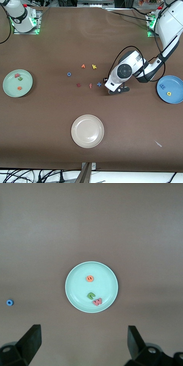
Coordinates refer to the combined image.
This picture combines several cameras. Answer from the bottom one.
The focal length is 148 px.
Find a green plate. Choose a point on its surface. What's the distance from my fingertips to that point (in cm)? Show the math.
Where the fingertips would meet: pixel (85, 328), depth ≈ 16.4 cm
Green plate: pixel (75, 293), depth ≈ 57.7 cm
Forward = object depth - fingertip depth = 57.7 - 16.4 = 41.3 cm
Right of the fingertips ≈ -6.8 cm
Down from the fingertips ≈ 1.3 cm
Straight-line distance = √(forward² + right² + down²) = √(41.3² + (-6.8)² + 1.3²) = 41.9 cm
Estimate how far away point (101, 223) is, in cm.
54.0
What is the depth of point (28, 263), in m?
0.573
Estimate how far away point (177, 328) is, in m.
0.593
